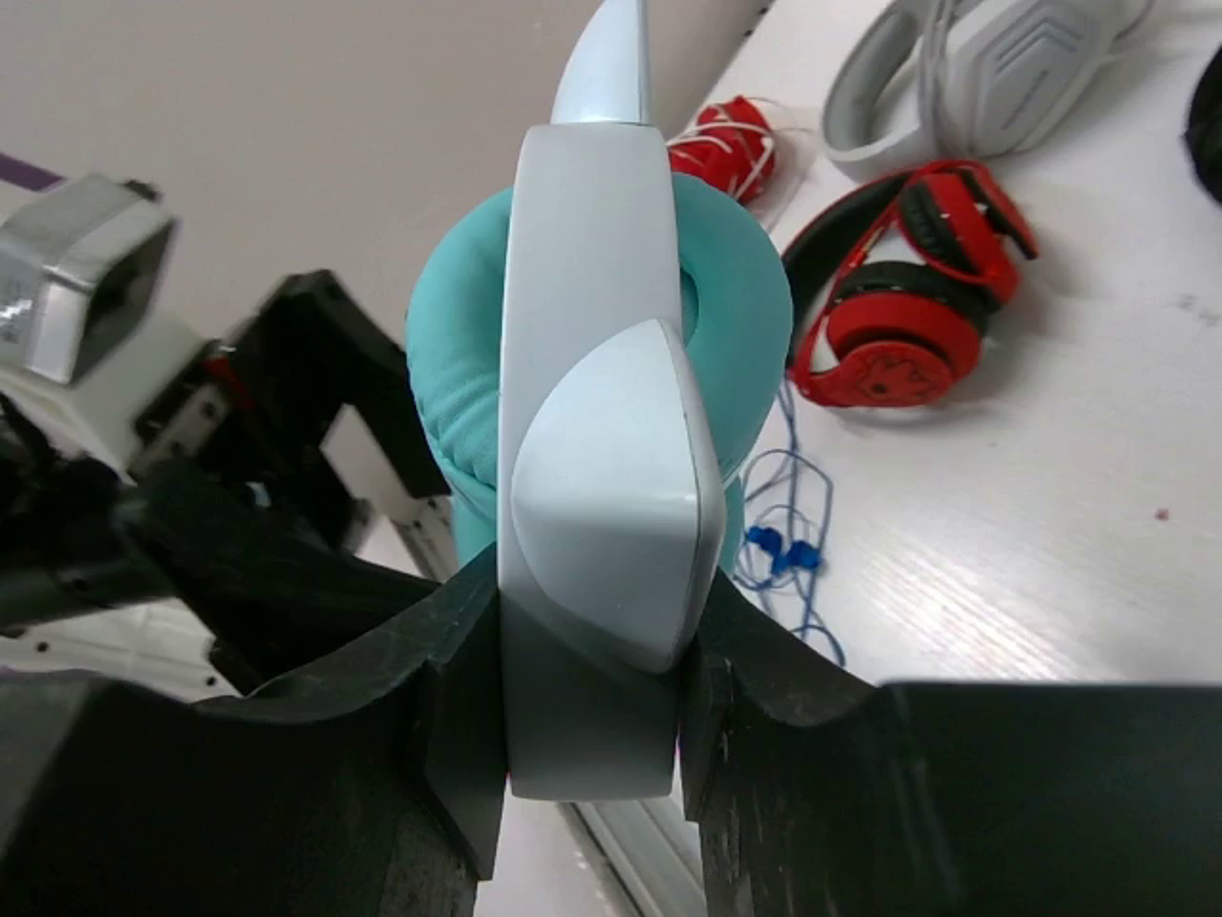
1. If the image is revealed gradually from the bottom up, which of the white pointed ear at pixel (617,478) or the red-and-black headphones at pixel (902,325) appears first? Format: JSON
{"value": "the white pointed ear"}
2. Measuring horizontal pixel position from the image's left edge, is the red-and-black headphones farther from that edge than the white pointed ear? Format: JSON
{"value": "yes"}
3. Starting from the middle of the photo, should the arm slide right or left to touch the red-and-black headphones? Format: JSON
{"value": "right"}
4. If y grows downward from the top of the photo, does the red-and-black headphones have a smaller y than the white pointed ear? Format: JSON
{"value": "yes"}
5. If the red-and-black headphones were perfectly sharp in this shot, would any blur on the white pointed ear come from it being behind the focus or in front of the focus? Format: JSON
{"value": "in front of the focus"}
